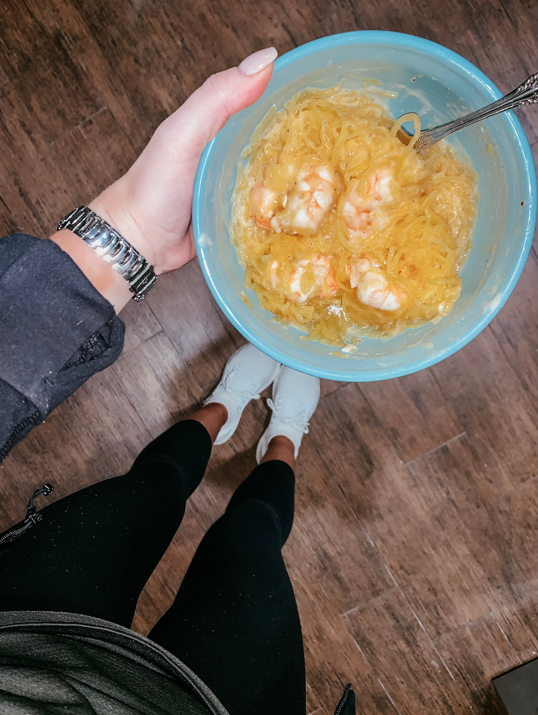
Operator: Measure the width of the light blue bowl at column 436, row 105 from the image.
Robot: 17.6 centimetres
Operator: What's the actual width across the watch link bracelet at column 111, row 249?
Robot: 1.5 centimetres
